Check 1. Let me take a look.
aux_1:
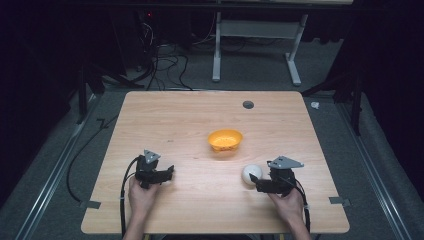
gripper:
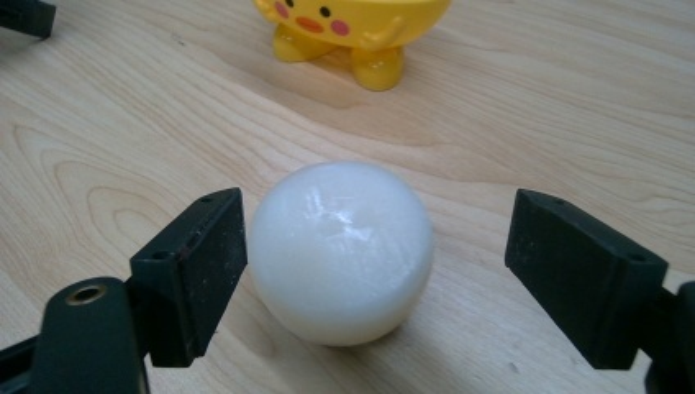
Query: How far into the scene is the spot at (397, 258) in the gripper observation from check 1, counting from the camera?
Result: about 11.4 centimetres
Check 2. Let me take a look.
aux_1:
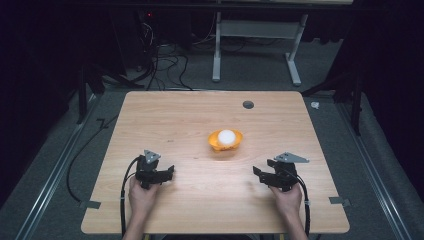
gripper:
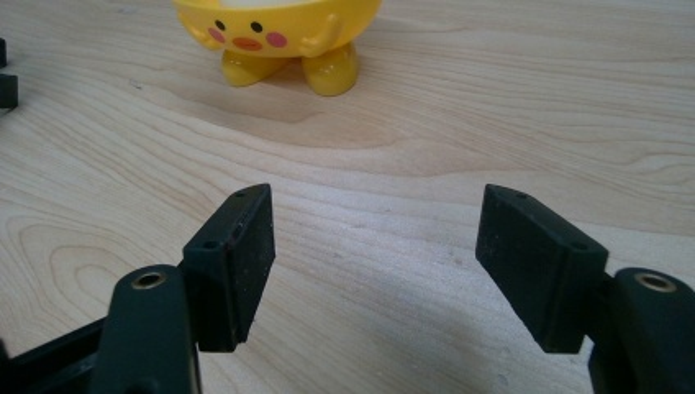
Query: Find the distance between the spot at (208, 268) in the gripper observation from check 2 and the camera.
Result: about 6.9 centimetres
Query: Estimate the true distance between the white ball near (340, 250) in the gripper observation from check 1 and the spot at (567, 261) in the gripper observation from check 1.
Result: about 6.2 centimetres
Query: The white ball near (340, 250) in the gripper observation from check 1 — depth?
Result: about 11.4 centimetres
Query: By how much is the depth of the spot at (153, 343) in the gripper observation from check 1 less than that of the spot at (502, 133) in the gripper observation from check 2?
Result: 10.1 centimetres
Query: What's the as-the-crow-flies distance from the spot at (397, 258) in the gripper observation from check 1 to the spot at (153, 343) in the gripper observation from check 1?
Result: about 7.2 centimetres
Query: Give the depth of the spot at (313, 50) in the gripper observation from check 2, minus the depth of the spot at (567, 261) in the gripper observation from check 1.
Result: 9.7 centimetres
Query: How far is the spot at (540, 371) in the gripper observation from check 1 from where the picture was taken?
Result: about 12.9 centimetres
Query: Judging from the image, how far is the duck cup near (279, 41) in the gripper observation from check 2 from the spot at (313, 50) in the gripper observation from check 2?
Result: about 1.7 centimetres
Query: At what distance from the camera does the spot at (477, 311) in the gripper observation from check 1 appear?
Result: about 14.1 centimetres
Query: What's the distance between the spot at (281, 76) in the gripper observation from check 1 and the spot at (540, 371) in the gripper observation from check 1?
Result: about 20.1 centimetres
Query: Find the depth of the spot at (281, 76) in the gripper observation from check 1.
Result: about 22.2 centimetres
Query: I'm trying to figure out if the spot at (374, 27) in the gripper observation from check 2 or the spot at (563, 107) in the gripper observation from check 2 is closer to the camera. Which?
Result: the spot at (563, 107) in the gripper observation from check 2
